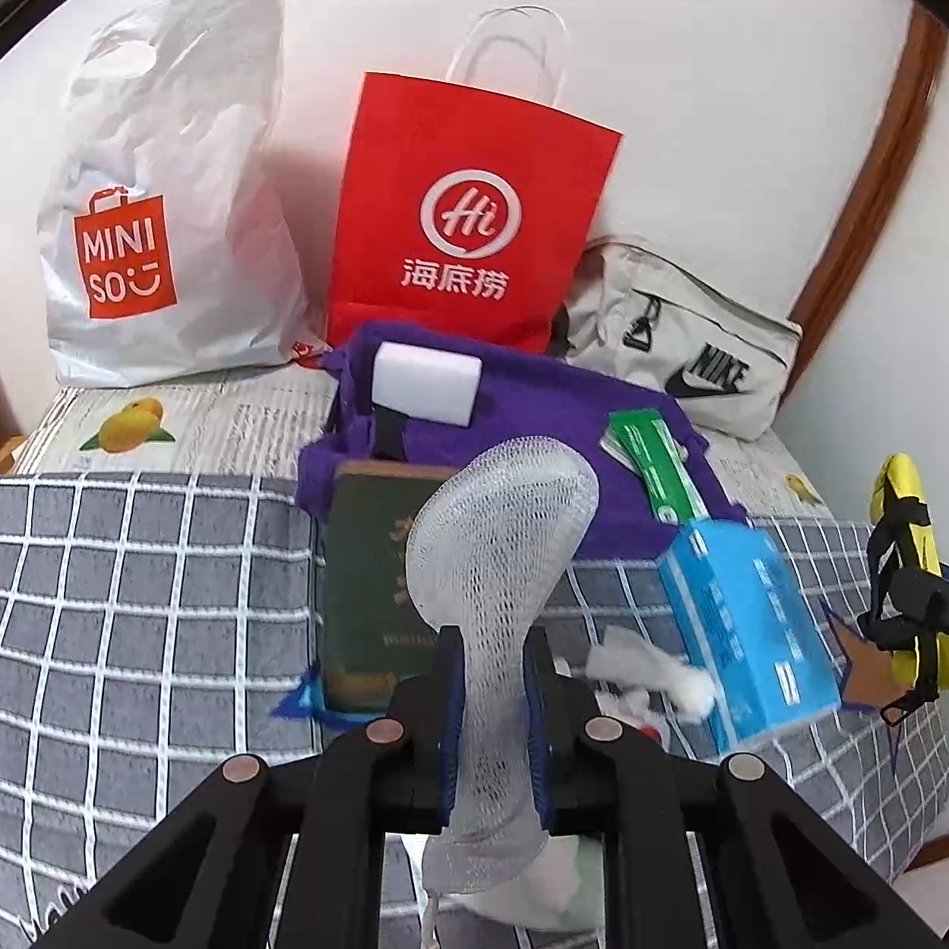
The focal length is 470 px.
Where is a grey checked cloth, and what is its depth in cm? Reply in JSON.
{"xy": [115, 633], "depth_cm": 19.2}
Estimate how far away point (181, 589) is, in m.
0.221
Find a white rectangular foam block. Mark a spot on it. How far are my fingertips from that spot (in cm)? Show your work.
Where the fingertips would meet: pixel (488, 643), depth: about 13.1 cm
White rectangular foam block: pixel (423, 383), depth: about 34.6 cm
Forward = object depth - fingertip depth = 34.6 - 13.1 = 21.5 cm
Right of the fingertips: about -5.0 cm
Down from the fingertips: about -14.1 cm
Distance = sqrt(forward^2 + right^2 + down^2) = sqrt(21.5^2 + (-5.0)^2 + (-14.1)^2) = 26.2 cm
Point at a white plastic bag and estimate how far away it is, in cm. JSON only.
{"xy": [170, 263], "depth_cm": 23.1}
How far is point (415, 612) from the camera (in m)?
0.196
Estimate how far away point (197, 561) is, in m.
0.233
